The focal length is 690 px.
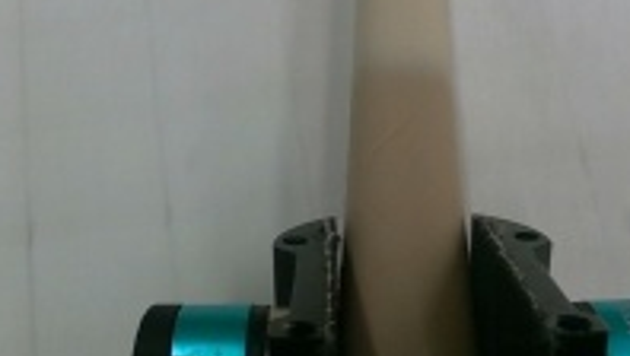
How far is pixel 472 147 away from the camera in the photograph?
0.121 m

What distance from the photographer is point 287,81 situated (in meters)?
0.127

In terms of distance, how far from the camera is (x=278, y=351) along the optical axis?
6.8 cm

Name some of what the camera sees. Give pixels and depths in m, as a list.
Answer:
- handle (402,189): 0.094 m

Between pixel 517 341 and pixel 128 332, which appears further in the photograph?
pixel 128 332

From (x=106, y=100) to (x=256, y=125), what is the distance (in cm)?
2.7

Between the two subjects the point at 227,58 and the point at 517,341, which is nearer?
the point at 517,341

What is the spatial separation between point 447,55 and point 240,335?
57mm

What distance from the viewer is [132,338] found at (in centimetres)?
11.0

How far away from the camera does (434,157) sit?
97 millimetres

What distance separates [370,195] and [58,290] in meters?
0.056

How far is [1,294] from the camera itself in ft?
0.373

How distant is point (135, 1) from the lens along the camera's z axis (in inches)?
5.27

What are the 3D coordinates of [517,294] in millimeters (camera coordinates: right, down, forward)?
(22, 13, 75)

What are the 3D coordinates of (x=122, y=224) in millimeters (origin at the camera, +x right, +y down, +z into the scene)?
(-32, 8, 118)

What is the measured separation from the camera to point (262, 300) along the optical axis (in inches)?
4.36

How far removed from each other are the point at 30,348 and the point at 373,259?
6.0 centimetres

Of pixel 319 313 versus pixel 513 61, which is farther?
pixel 513 61
